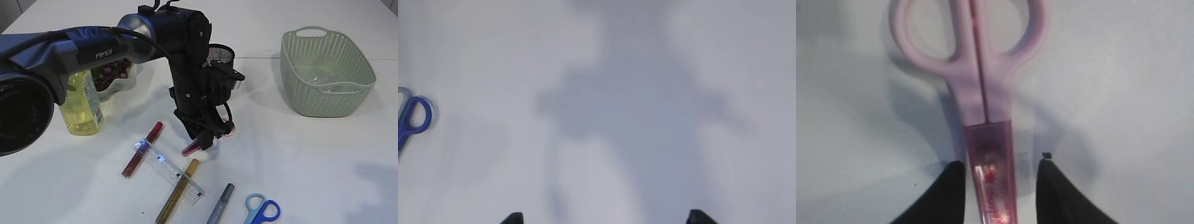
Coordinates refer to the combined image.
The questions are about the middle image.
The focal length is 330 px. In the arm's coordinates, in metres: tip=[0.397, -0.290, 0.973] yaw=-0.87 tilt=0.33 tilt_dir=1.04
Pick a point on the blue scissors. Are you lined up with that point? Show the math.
Blue scissors: pixel (404, 125)
Spot straight below the gripper: (621, 154)
Gap right in the image: about -0.202 m
Gap up in the image: about 0.025 m
Image right, in the arm's axes = (cos(yaw), sin(yaw)) = (cos(-0.87), sin(-0.87)) = (0.645, -0.764)
Image up, in the arm's axes = (-sin(yaw), cos(yaw)) = (0.764, 0.645)
Move = gap right * image right + gap up * image up = -0.202 * (0.645, -0.764) + 0.025 * (0.764, 0.645) = (-0.111, 0.170) m
Target = tip + move = (0.397, -0.290) + (-0.111, 0.170) = (0.286, -0.120) m
Distance to move = sqrt((-0.111)^2 + 0.170^2) = 0.203 m
Lined up (within 0.02 m)? 0.203 >= 0.02, so no
